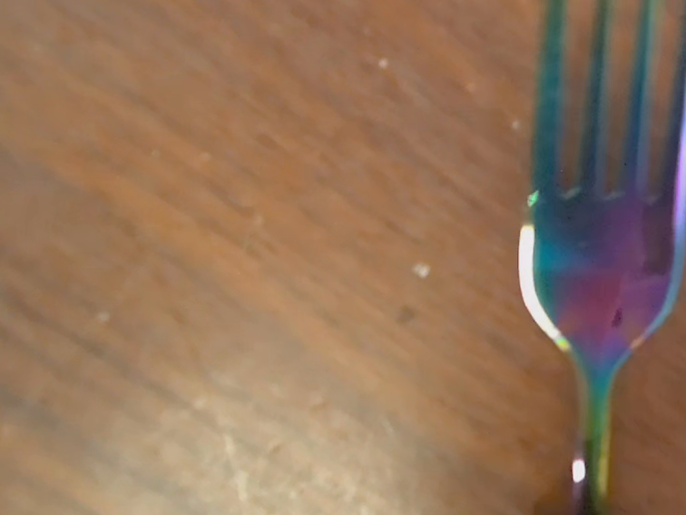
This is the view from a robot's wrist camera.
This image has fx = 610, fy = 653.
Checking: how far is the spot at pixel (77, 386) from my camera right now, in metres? ~0.117 metres.
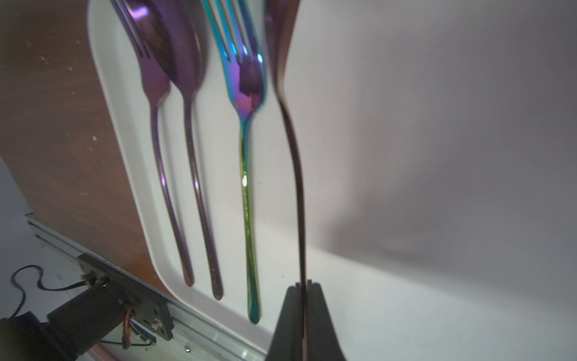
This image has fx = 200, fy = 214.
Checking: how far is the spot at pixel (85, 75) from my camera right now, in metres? ~0.161 metres.
